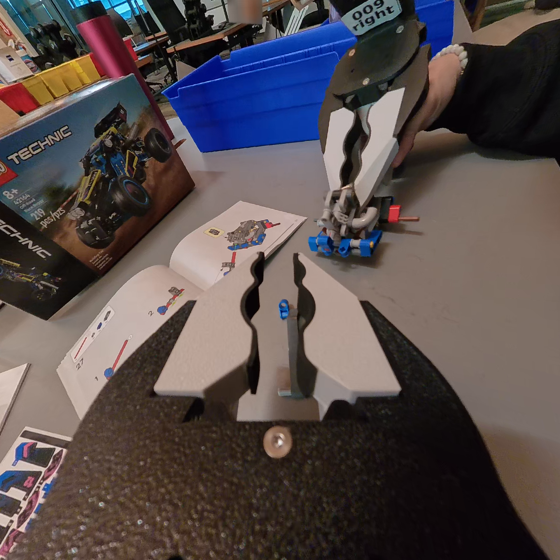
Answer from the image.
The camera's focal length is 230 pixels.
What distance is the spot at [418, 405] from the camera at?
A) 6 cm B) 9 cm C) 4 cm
A

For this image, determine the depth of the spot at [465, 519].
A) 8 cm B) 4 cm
B

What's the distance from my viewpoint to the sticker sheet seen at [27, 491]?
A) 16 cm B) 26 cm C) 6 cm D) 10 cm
A

